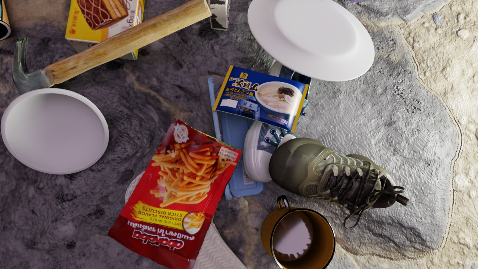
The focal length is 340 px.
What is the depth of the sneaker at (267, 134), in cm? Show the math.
Opposite edges: (294, 71), (253, 180)
True size parallel to the image plane ≈ 19.9 cm
Size in pixels = √((294 − 253)² + (180 − 71)²) = 116 px
Distance from the camera = focal length × true size ÷ size in pixels = 340 × 19.9 ÷ 116 = 58.3 cm
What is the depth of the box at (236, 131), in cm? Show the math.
Opposite edges: (210, 77), (230, 200)
True size parallel to the image plane ≈ 21.3 cm
Size in pixels = √((230 − 210)² + (200 − 77)²) = 125 px
Distance from the camera = focal length × true size ÷ size in pixels = 340 × 21.3 ÷ 125 = 57.9 cm
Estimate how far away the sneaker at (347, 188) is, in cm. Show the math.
Opposite edges: (283, 142), (386, 207)
True size parallel to the image plane ≈ 18.4 cm
Size in pixels = √((386 − 283)² + (207 − 142)²) = 122 px
Distance from the camera = focal length × true size ÷ size in pixels = 340 × 18.4 ÷ 122 = 51.3 cm
